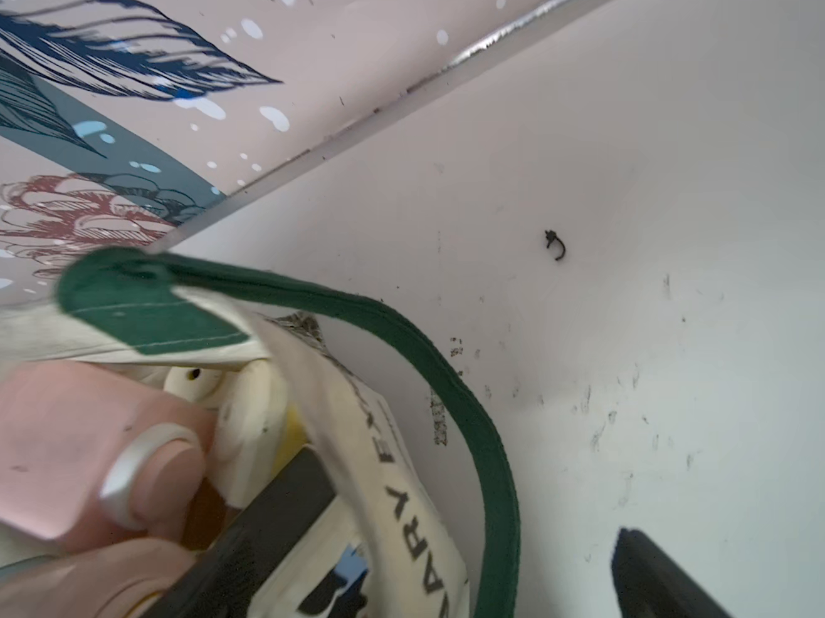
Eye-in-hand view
Operator: Checking alignment with the pink sharpener at pixel [80, 453]: does the arm go left or right?
Robot: Left
Operator: What is the remaining forward travel for the fingers to reach the pink sharpener at pixel [80, 453] in centimetres?
Robot: 4.6 centimeters
